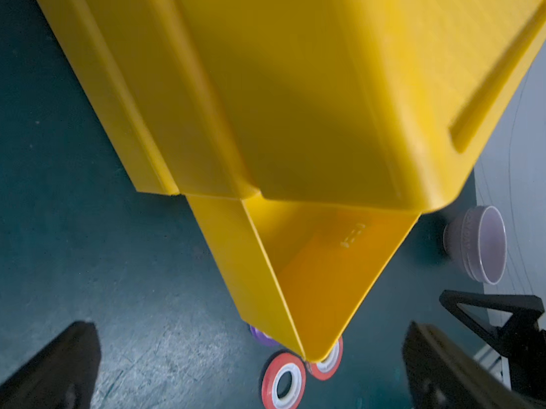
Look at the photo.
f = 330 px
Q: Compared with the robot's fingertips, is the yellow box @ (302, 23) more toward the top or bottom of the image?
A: top
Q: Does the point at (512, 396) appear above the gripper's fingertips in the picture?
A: no
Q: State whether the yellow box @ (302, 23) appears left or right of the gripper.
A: right
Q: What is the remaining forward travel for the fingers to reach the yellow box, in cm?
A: 2.4
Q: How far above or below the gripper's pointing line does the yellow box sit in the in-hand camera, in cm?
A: up: 7.8
